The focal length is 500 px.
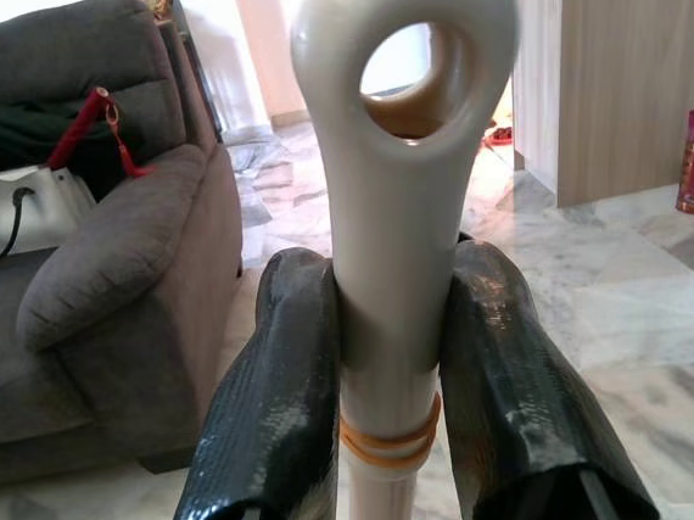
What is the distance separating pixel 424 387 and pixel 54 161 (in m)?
1.199

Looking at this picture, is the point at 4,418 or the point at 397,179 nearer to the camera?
the point at 397,179

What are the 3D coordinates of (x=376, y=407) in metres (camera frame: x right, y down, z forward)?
(0.006, 0.029, 0.099)

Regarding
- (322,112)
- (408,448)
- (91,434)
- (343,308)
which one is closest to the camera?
(322,112)

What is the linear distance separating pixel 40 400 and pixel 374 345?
103.1 centimetres

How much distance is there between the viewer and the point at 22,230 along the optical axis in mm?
1130

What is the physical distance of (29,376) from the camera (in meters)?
0.895

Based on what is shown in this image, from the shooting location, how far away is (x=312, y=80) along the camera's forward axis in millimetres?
63

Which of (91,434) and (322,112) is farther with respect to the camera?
(91,434)

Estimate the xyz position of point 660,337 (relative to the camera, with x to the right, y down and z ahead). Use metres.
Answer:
(0.721, 0.179, 1.136)

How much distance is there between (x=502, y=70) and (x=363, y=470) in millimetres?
90

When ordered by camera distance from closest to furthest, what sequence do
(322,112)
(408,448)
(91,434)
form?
(322,112) → (408,448) → (91,434)

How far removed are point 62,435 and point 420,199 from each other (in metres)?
1.158

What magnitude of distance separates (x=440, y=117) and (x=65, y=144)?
3.884ft

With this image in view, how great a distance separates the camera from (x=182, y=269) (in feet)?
3.177

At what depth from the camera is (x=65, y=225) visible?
113.1 cm

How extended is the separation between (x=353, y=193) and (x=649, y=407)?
1.144 meters

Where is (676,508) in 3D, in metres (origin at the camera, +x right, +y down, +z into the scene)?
(0.553, 0.417, 0.835)

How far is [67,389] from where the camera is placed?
92.1cm

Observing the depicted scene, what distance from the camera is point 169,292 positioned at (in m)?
0.902

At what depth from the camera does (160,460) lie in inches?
42.86

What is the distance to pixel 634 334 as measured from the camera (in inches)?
45.80

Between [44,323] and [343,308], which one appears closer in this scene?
[343,308]
